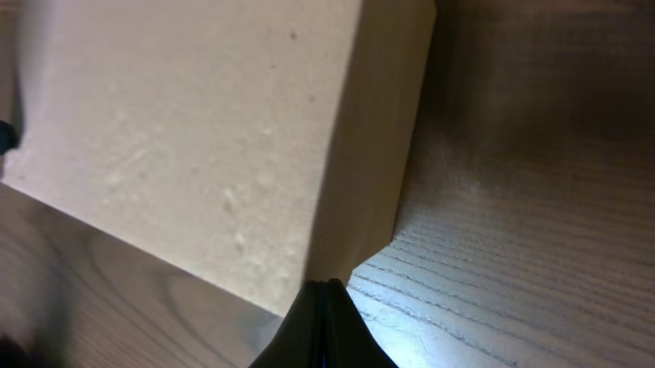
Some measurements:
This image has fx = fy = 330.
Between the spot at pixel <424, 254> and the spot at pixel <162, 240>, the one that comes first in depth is the spot at pixel <162, 240>.
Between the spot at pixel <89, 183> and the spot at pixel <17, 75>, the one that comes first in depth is the spot at pixel <89, 183>.
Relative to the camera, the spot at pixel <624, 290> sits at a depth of 0.146 m.
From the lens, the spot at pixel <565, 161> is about 0.156 m away.
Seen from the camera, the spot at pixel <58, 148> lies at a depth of 0.152 m.
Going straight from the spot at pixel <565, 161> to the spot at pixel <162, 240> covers 0.178 m.
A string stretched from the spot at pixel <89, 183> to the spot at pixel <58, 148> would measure 0.031 m.
